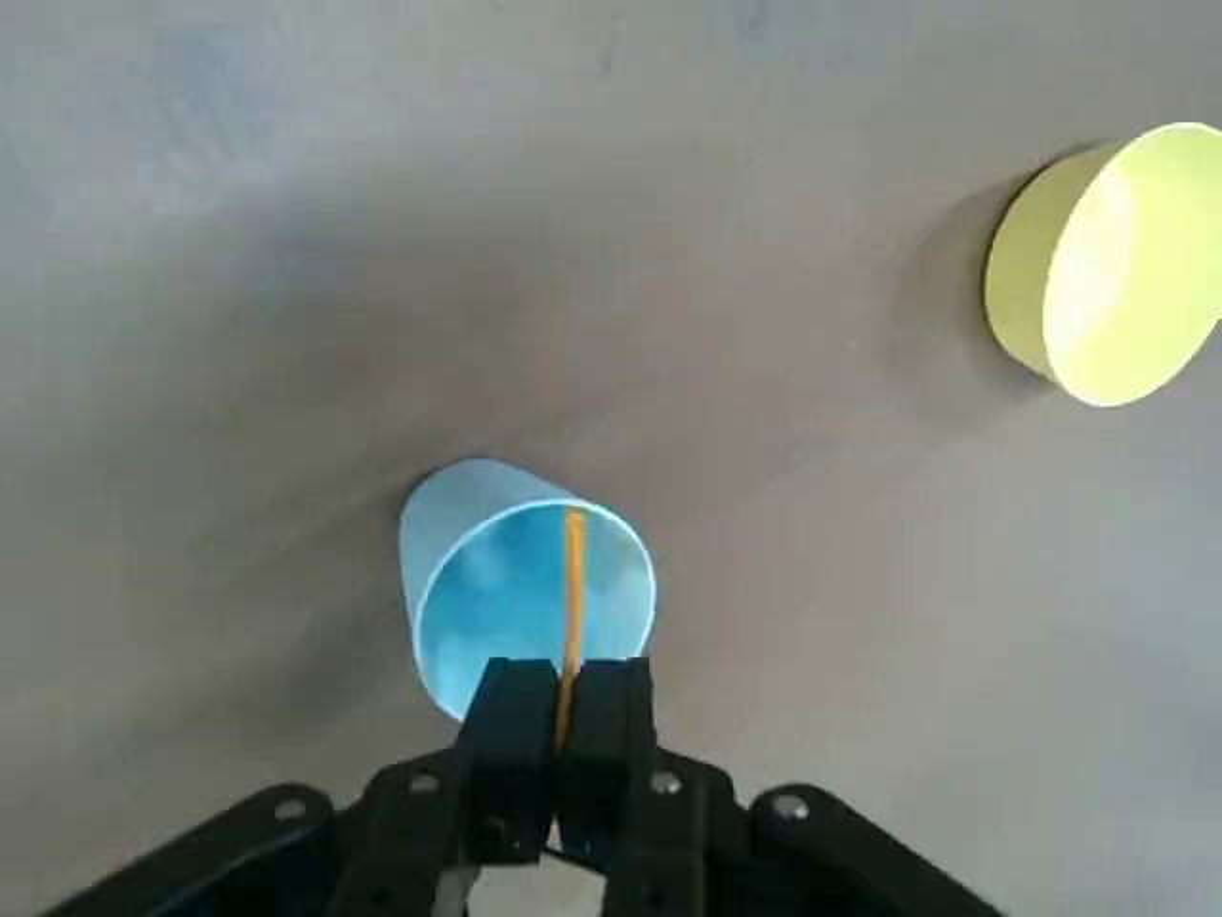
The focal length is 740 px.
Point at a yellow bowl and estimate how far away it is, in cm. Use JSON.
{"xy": [1104, 256], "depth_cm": 36.2}
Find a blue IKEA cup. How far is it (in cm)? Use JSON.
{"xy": [503, 549], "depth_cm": 29.0}
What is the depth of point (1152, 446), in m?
0.432
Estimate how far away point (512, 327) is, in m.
0.272
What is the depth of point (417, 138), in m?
0.240
